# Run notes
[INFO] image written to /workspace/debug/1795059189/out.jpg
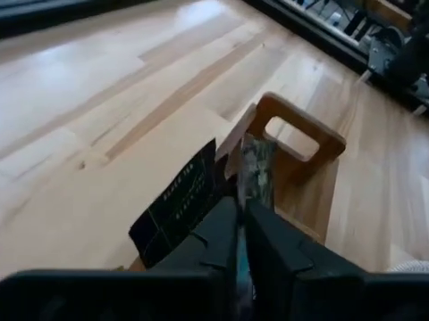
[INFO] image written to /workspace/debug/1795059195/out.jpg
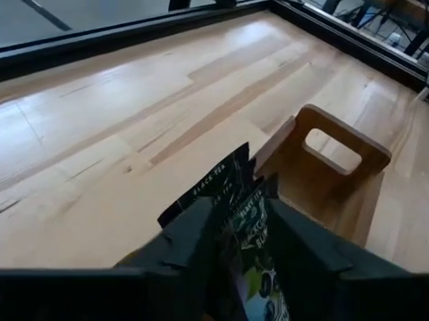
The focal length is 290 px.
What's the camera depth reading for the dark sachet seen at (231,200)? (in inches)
4.8

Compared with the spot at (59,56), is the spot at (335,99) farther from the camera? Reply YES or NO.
YES.

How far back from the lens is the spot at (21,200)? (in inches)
6.7

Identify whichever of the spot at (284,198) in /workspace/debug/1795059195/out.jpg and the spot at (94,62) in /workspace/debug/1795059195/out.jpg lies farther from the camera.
spot at (94,62) in /workspace/debug/1795059195/out.jpg

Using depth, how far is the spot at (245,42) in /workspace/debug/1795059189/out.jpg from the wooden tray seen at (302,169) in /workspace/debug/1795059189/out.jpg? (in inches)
10.1

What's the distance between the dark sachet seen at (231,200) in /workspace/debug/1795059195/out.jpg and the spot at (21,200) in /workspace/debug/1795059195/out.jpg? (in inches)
5.1

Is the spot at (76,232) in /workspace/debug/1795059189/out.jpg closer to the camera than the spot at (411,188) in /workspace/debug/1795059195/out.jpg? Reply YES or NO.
YES.

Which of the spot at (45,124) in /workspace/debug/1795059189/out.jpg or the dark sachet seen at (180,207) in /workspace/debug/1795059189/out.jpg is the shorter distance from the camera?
dark sachet seen at (180,207) in /workspace/debug/1795059189/out.jpg

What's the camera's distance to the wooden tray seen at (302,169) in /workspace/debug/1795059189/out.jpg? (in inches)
8.8

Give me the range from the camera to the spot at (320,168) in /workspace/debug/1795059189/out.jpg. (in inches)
8.5

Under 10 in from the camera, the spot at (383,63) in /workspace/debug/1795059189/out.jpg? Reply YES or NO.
NO.

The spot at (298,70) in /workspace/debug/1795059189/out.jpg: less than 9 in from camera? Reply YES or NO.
NO.

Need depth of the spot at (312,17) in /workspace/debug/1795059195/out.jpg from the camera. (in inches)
21.0

